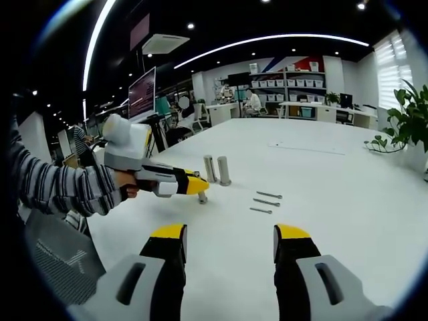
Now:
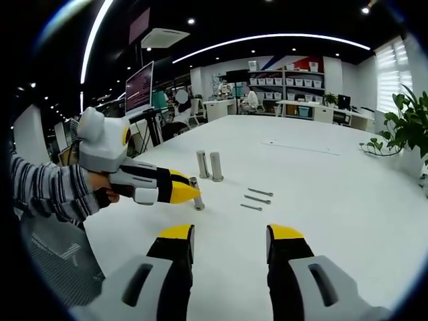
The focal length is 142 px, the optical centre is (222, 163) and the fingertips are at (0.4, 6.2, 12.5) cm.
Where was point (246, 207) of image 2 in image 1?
[256, 210]
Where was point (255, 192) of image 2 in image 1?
[264, 195]
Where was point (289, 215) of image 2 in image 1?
[297, 216]
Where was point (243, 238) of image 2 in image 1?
[252, 240]
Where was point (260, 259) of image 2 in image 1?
[267, 258]
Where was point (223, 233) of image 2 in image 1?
[232, 235]
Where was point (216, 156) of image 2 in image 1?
[223, 160]
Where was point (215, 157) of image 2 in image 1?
[222, 161]
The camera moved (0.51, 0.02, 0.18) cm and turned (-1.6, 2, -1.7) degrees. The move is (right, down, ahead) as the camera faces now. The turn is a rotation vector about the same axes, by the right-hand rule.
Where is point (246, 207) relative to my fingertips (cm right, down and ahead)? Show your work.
Match in image 1: (256, 210)
Lens distortion: small
With the camera's turn undone = (256, 210) rotated by (1.6, -2, 1.7) degrees = (249, 206)
Shift in x = 249 - 246 = 3 px, too small to triangulate
Estimated depth ~ 23.8 cm
Right of the camera ~ 4.2 cm
Down from the camera ~ 7.7 cm
From the fingertips = (right, down, depth) - fingertips = (4.2, 7.7, 23.8) - (0.4, 6.2, 12.5) = (3.8, 1.5, 11.3) cm
Between the fingers? no
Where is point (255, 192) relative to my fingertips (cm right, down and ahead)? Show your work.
Match in image 1: (264, 195)
Lens distortion: small
With the camera's turn undone = (264, 195) rotated by (1.6, -2, 1.7) degrees = (258, 192)
Shift in x = 258 - 255 = 3 px, too small to triangulate
Estimated depth ~ 27.2 cm
Right of the camera ~ 6.6 cm
Down from the camera ~ 5.6 cm
From the fingertips = (right, down, depth) - fingertips = (6.6, 5.6, 27.2) - (0.4, 6.2, 12.5) = (6.2, -0.6, 14.7) cm
Between the fingers? no
